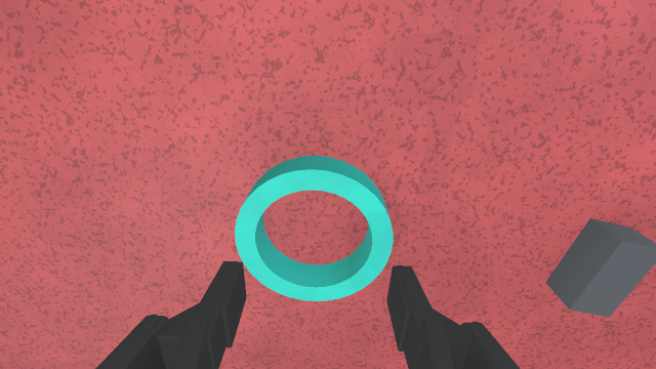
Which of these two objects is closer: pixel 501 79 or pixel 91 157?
pixel 501 79

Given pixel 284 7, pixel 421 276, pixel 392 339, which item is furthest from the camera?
pixel 392 339

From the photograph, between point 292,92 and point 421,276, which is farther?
point 421,276

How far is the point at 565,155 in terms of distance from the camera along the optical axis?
0.196 meters

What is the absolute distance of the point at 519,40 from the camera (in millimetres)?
169

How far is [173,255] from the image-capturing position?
237mm

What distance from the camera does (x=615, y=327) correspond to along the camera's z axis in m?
0.259

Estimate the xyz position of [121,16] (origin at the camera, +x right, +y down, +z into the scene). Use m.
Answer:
(-0.113, -0.092, 0.168)

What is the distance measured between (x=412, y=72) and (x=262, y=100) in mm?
90

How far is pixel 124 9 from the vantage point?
16.7 centimetres

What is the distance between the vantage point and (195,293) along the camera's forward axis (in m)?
0.253

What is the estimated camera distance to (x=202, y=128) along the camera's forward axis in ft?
0.637

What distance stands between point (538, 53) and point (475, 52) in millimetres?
35

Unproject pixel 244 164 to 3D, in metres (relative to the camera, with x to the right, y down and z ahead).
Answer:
(-0.055, -0.013, 0.204)

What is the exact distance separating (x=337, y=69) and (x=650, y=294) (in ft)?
0.984

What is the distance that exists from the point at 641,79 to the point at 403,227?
0.161 metres

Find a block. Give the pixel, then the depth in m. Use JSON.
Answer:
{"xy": [602, 268], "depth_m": 0.200}

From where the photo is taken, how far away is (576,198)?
209 mm
